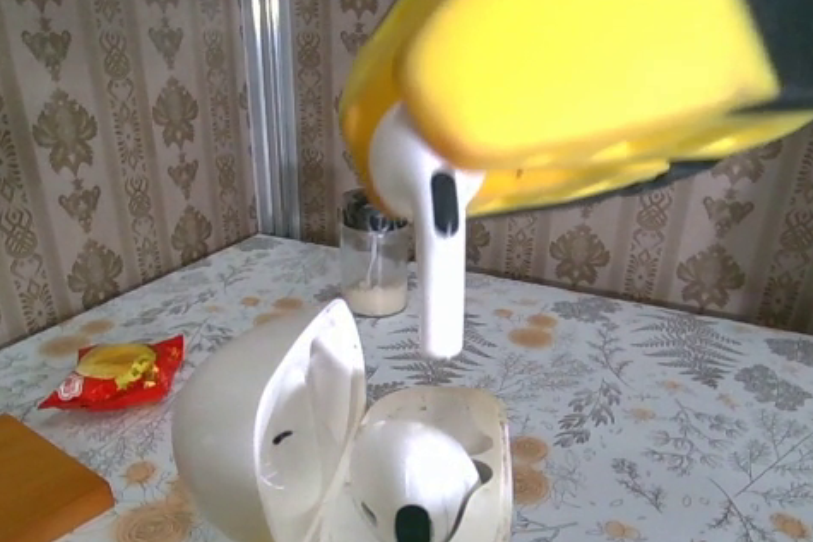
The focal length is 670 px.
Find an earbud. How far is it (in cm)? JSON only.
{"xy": [413, 476], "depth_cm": 6.6}
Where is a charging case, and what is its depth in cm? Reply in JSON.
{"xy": [267, 416], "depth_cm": 6.7}
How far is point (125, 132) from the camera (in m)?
0.657
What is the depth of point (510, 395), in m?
0.521
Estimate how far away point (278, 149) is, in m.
0.841
